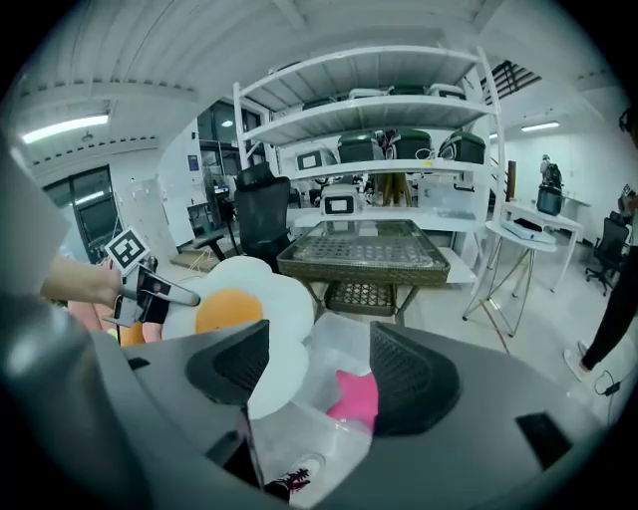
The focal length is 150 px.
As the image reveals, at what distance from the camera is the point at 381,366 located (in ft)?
0.23

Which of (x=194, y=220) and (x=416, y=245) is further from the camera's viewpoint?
(x=194, y=220)

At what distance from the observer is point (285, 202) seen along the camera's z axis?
39.59 inches

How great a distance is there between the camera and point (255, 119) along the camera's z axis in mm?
5184

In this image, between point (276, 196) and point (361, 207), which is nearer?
point (276, 196)

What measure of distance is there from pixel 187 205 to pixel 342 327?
14.812 feet

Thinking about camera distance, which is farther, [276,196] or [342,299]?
[276,196]

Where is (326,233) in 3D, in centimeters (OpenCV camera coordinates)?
(3.1, -9.7, 80.1)

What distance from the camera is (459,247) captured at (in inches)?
49.34

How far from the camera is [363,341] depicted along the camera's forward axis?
2.288 feet

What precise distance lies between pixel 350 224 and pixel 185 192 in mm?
4405

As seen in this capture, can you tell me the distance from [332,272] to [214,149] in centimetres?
590.4

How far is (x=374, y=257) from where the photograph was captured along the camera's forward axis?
496 millimetres

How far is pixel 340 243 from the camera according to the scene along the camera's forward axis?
2.123 feet

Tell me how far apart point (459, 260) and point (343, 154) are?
4.684 ft

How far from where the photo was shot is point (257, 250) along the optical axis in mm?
1131

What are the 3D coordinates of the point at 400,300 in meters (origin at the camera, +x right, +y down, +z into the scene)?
(0.645, 0.394, 1.111)

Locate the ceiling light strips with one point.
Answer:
[60,128]
